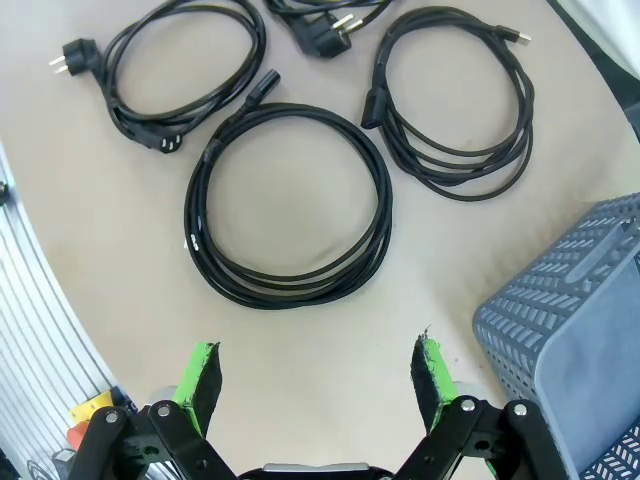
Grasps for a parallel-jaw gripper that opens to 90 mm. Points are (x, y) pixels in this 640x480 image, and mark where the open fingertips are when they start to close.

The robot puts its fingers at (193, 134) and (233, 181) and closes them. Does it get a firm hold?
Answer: No

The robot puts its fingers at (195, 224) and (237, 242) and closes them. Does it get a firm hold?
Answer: No

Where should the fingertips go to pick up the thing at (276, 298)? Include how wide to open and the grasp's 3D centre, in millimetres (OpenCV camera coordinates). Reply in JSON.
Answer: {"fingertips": [[184, 178], [222, 198]], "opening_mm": 39, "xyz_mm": [-95, -50, 286]}

